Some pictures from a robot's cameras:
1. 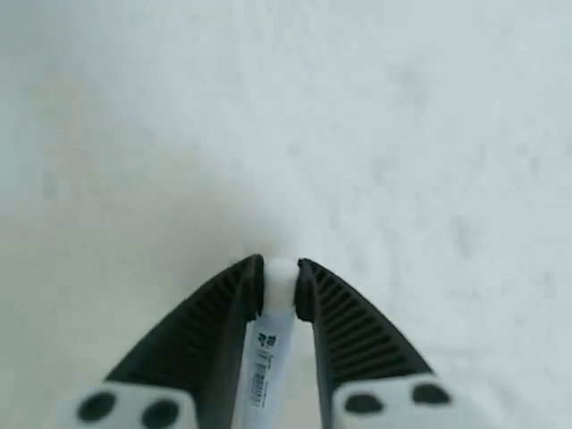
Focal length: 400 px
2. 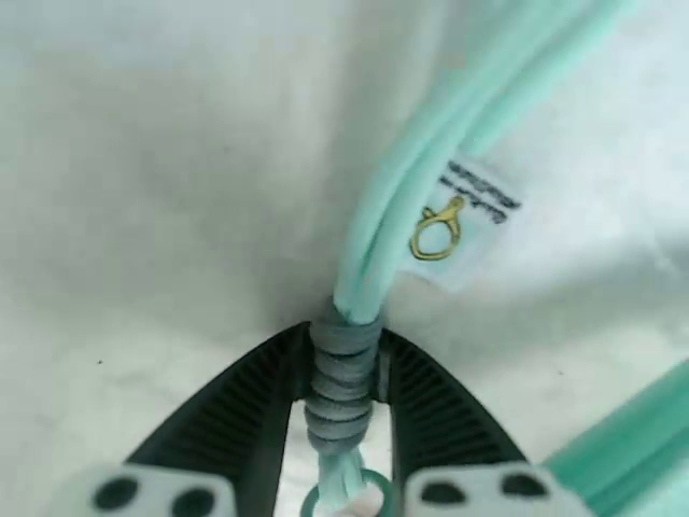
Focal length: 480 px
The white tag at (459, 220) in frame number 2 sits 12.0 cm from the camera.
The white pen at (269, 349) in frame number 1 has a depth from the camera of 13.7 cm.
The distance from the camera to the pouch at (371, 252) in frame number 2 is 11.7 cm.
